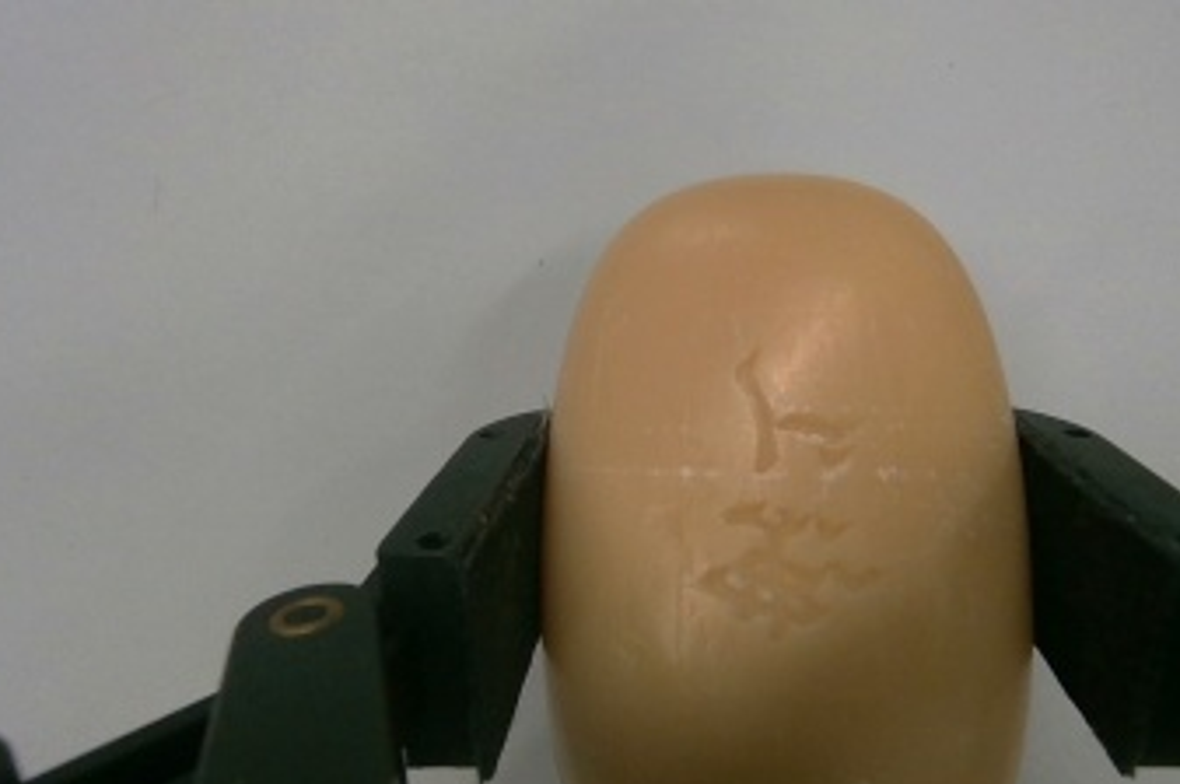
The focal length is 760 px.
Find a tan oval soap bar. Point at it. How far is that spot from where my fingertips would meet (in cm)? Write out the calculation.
Where the fingertips would meet: at (758, 470), depth ≈ 11.4 cm
Tan oval soap bar: at (789, 638), depth ≈ 6.8 cm
Ahead = object depth - fingertip depth = 6.8 - 11.4 = -4.6 cm
Right of the fingertips ≈ -0.1 cm
Down from the fingertips ≈ 1.2 cm
Total distance = sqrt(ahead^2 + right^2 + down^2) = sqrt((-4.6)^2 + (-0.1)^2 + 1.2^2) = 4.8 cm
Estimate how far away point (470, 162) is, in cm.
15.3
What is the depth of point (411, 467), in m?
0.13
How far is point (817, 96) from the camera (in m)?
0.16
